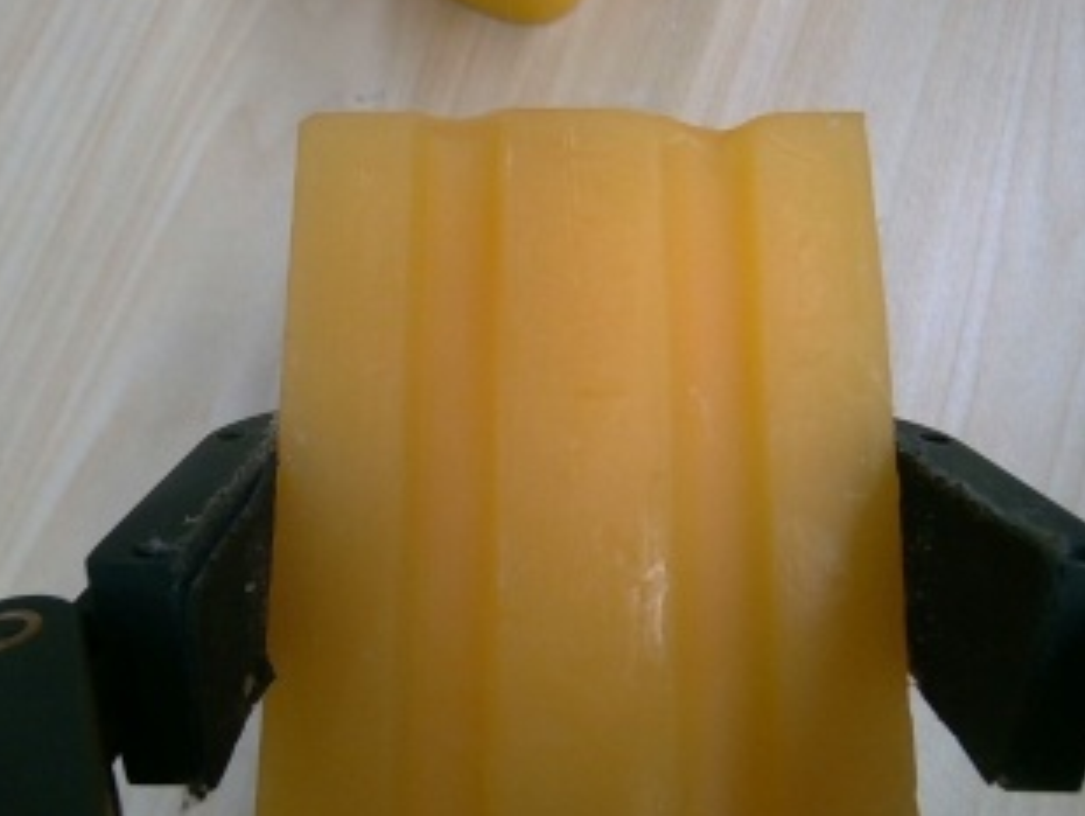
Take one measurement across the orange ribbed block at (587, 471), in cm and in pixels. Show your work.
Physical span ≈ 6.5 cm
Edges: (281, 471), (894, 471)
Apparent span = 894 − 281 = 613 px
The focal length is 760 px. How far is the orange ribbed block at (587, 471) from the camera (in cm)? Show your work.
Depth = focal length × physical span ÷ apparent span = 760 × 6.5 ÷ 613 = 8.1 cm
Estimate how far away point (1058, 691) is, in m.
0.067
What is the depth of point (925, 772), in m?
0.147
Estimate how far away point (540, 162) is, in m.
0.082
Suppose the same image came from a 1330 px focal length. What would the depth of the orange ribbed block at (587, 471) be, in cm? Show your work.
Depth = focal length × physical span ÷ apparent span = 1330 × 6.5 ÷ 613 = 14.1 cm
